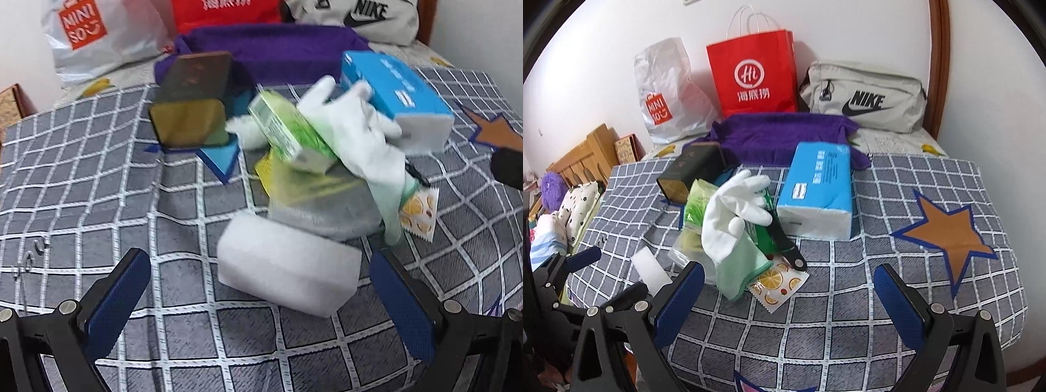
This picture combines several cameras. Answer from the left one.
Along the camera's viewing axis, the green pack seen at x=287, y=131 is 8 inches out.
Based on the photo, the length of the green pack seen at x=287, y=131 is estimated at 3 inches.
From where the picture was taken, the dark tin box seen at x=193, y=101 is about 9 inches away.
